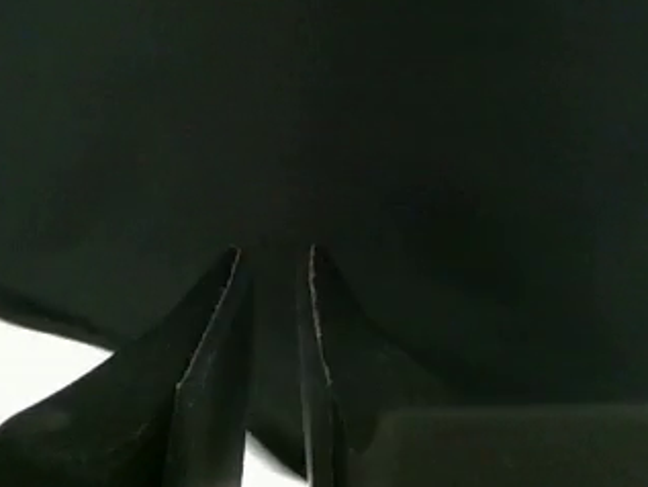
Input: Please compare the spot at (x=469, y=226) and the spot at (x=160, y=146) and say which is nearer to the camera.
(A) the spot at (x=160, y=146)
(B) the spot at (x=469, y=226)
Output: B
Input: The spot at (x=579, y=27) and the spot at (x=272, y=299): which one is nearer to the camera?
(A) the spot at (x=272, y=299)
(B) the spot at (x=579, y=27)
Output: B
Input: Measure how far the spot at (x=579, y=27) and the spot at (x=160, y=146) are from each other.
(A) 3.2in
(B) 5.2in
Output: B
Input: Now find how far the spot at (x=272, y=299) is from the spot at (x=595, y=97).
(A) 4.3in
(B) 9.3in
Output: A
